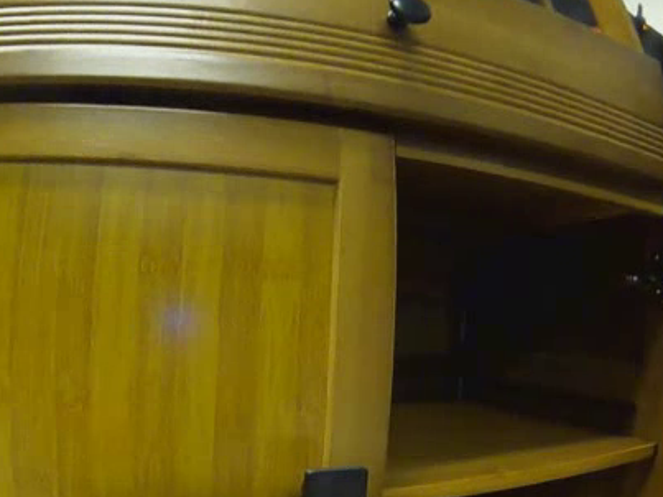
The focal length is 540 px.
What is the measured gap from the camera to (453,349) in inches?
25.56

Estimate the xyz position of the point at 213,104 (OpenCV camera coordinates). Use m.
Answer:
(-0.056, -0.082, 0.247)

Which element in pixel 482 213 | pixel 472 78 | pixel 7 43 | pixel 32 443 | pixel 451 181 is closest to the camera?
pixel 32 443

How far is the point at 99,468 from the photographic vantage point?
19.3 cm

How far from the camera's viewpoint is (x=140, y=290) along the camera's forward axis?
215mm

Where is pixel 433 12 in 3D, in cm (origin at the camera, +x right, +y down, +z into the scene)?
(6.8, -17.1, 29.9)

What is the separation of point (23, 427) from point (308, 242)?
161 mm

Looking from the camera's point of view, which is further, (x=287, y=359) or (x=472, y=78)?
(x=472, y=78)

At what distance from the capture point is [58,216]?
207 mm

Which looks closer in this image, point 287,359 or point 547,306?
point 287,359

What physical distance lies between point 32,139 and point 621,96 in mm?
388

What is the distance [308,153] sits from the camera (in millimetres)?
253

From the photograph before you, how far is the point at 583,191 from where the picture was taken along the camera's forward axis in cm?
32.9

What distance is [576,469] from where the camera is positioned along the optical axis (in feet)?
0.988

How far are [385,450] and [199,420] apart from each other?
3.72 inches

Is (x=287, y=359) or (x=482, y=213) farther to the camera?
(x=482, y=213)

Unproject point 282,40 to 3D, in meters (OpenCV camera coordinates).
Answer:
(-0.022, -0.125, 0.257)

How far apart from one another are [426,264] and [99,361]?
19.97 inches

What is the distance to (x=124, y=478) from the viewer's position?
7.73 inches

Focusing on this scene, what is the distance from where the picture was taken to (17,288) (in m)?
0.195

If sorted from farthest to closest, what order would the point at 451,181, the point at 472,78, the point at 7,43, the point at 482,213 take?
the point at 482,213, the point at 451,181, the point at 472,78, the point at 7,43

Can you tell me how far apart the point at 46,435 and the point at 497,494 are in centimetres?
54.0

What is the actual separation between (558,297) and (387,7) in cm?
35.1
